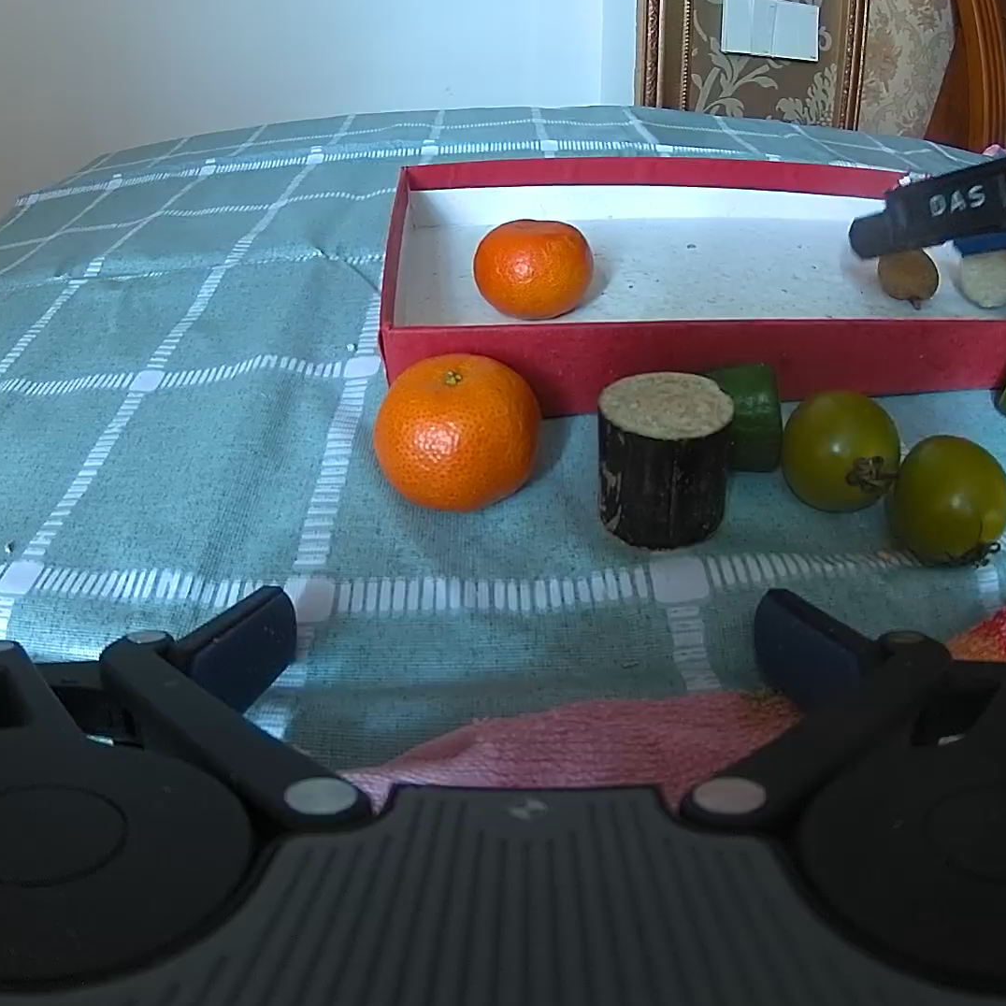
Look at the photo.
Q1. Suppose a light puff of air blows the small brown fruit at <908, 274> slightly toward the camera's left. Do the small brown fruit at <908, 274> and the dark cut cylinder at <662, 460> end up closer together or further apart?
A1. Closer together

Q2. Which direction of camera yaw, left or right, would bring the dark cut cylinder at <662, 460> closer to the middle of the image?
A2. Right

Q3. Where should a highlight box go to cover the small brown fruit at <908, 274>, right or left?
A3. Right

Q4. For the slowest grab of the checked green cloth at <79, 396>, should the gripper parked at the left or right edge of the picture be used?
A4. Right

